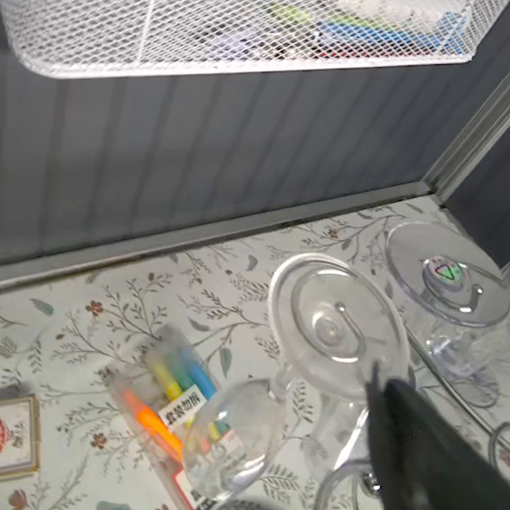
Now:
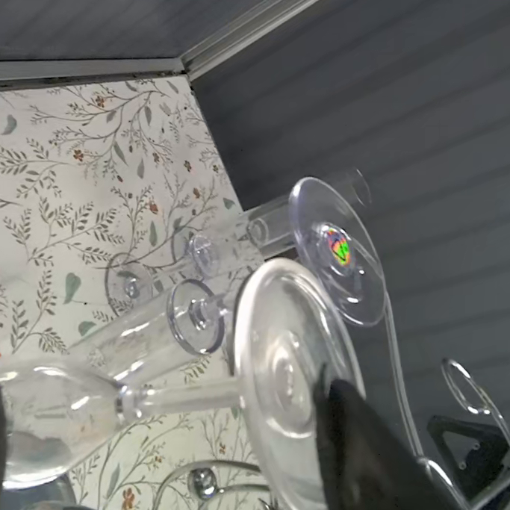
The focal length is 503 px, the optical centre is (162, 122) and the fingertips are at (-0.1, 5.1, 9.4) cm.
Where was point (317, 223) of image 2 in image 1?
[428, 258]
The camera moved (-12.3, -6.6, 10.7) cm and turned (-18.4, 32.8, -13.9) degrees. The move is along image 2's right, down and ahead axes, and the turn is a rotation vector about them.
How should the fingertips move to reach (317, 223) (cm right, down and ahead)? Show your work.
Same point in image 1: (428, 258)
Lens distortion: small
Without the rotation = (428, 258) rotated by (18.4, -32.8, 13.9) degrees = (100, 104)
Disparity in x = 100 − 317 = -217 px
Pixels from centre = 100 − 162 = -62 px
Depth = (focal length × move right − pixels from centre × move ahead) ÷ disparity = (503 × (-12.3) − (-62) × 10.7) ÷ (-217) = (-6186.9 − (-663.4)) ÷ (-217) = -5523.5 ÷ (-217) = 25.5 cm
Right of the camera ≈ 7.9 cm
Down from the camera ≈ 4.8 cm
From the fingertips = (right, down, depth) − fingertips = (7.9, 4.8, 25.5) − (-0.1, 5.1, 9.4) = (8.0, -0.3, 16.1) cm
Is that point where the fingertips would close? no
